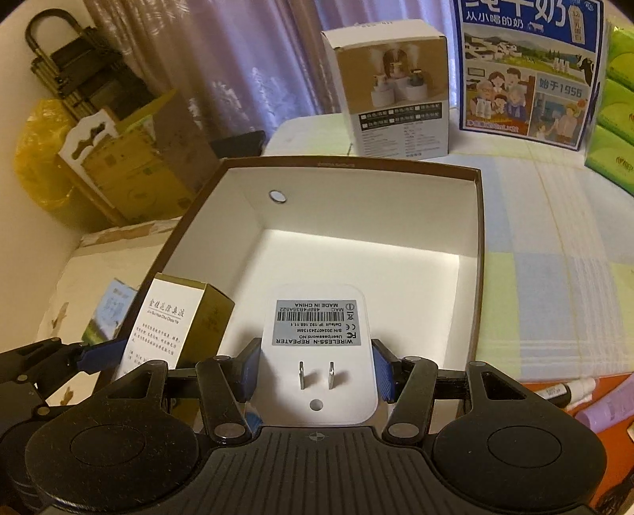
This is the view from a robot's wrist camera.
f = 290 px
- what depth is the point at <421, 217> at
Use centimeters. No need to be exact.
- 26 cm.
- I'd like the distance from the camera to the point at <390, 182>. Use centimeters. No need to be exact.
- 24 cm.
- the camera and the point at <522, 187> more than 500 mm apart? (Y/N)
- N.
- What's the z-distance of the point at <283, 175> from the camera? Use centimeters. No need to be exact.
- 28 cm.
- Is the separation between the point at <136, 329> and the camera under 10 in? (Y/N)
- Y.
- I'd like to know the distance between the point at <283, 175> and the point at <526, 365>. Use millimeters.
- 296 mm.
